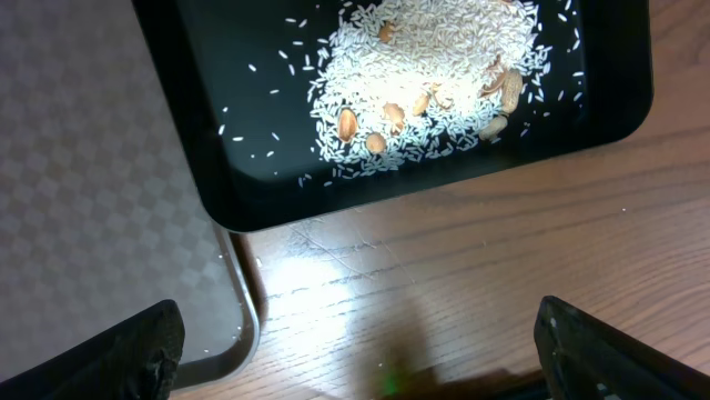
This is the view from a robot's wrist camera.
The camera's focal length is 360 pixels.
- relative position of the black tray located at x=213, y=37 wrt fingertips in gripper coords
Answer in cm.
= left 9, then up 7, then forward 18
